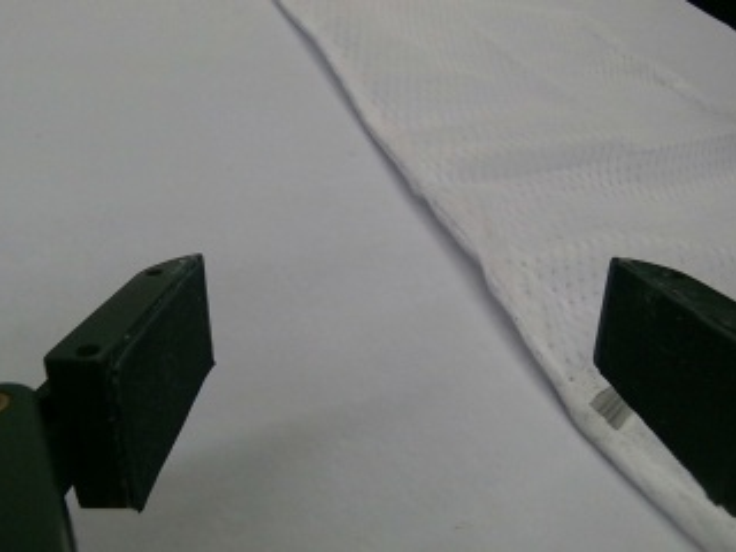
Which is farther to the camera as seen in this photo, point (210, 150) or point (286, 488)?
point (210, 150)

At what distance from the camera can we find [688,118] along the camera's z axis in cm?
37.0

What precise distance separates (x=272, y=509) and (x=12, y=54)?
0.819ft

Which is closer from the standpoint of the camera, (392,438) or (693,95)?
(392,438)

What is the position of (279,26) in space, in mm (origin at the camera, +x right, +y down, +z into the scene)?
(-58, -163, 323)

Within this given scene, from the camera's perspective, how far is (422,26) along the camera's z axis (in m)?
0.367

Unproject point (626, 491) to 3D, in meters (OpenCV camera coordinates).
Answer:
(0.085, 0.071, 0.166)

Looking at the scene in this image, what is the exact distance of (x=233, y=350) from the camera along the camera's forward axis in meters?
0.166

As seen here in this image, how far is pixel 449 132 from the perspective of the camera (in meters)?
0.279

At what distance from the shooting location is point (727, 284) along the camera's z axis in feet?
0.818

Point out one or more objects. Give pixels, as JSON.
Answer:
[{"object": "mesh bag", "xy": [603, 150]}]

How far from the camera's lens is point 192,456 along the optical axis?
0.141 metres

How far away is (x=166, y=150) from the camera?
220mm

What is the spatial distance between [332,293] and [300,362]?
33 mm

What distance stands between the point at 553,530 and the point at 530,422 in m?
0.035

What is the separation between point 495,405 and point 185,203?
14.3 centimetres

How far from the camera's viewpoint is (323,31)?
324mm

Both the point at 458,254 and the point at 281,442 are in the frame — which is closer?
the point at 281,442
